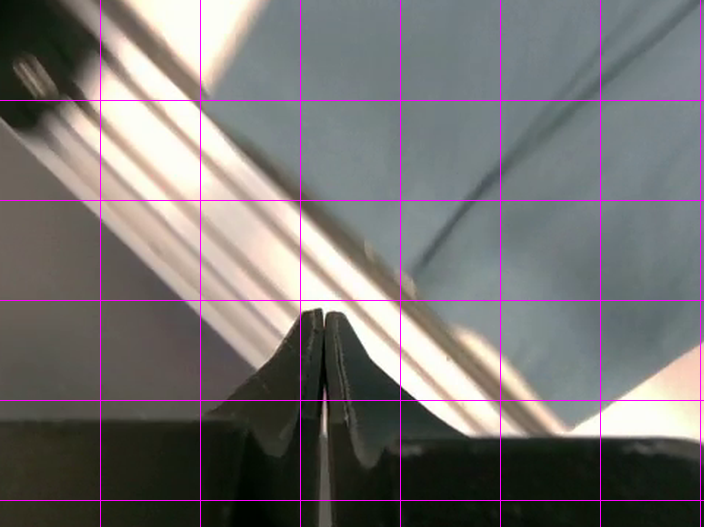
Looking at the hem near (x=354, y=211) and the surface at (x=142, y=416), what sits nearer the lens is the hem near (x=354, y=211).
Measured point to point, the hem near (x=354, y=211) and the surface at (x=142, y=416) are 8 inches apart.
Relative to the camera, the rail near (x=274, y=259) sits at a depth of 12 inches.
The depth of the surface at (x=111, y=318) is 14 inches.
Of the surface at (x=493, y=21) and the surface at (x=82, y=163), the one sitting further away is the surface at (x=82, y=163).
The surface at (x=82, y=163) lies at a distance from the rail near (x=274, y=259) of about 5 inches.
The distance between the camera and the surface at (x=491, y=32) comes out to 10 inches.
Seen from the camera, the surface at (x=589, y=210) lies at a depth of 10 inches.
